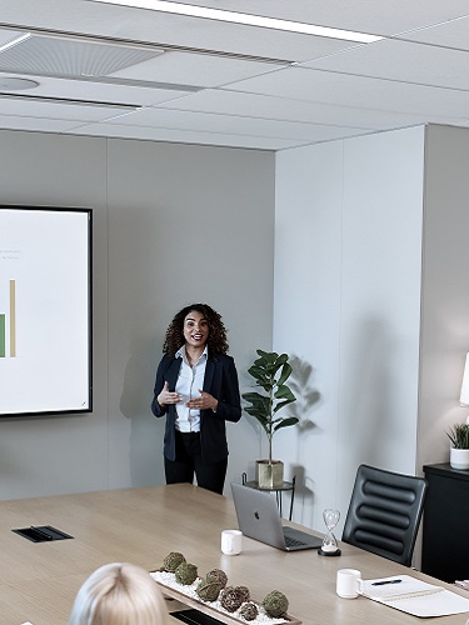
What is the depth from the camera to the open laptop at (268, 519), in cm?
385.2
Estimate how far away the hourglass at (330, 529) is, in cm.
369.7
